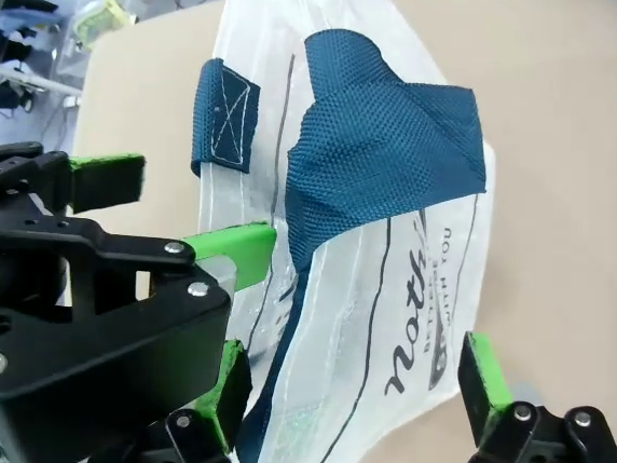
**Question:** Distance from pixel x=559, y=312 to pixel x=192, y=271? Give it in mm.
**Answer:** 342

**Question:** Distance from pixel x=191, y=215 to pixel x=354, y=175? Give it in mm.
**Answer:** 391

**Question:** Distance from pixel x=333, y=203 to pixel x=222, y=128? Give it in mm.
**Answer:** 52

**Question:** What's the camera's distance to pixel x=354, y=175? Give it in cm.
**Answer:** 9.8

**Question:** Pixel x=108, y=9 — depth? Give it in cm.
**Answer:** 176.7

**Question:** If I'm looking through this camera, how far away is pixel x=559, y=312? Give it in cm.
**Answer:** 30.6

